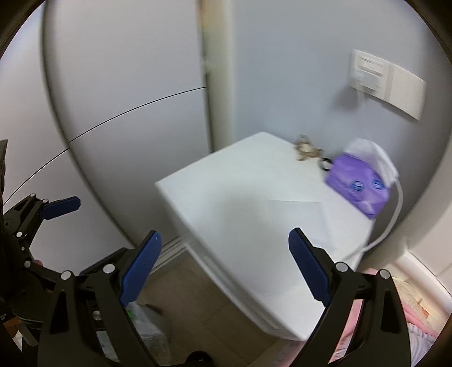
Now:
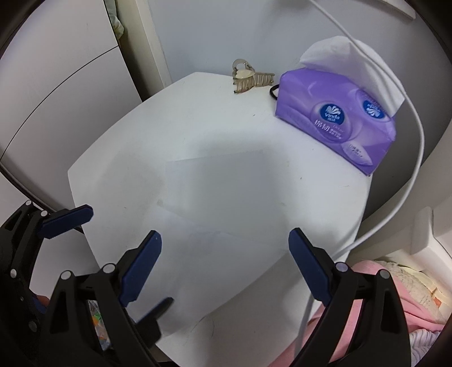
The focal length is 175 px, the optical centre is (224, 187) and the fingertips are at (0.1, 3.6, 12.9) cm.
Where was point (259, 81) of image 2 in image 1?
[314, 154]
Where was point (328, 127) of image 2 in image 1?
[354, 192]
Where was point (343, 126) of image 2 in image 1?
[361, 192]
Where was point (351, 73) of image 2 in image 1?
[371, 162]
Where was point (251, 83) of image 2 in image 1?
[309, 155]
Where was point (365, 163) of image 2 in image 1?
[371, 213]
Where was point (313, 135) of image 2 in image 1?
[345, 195]
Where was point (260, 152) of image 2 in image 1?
[318, 203]
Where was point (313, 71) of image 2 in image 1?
[350, 158]
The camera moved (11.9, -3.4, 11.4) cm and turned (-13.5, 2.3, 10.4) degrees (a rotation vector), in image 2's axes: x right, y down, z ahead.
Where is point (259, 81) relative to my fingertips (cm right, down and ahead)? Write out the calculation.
Match in image 1: (314, 154)
Lens distortion: too large to triangulate
Depth by eye ≈ 24.1 cm
Right of the camera ≈ 5.6 cm
Down from the camera ≈ -17.1 cm
From the fingertips = (right, down, depth) − fingertips = (5.6, -17.1, 24.1) − (0.1, 3.6, 12.9) = (5.5, -20.7, 11.2) cm
Between the fingers? no
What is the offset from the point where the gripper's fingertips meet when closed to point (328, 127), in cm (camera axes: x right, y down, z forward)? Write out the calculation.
Match in image 1: (354, 192)
Lens distortion: too large to triangulate
Depth by eye ≈ 14.7 cm
Right of the camera ≈ 10.6 cm
Down from the camera ≈ -6.1 cm
From the fingertips = (right, down, depth) − fingertips = (10.6, -6.1, 14.7) − (0.1, 3.6, 12.9) = (10.5, -9.7, 1.8) cm
Between the fingers? no
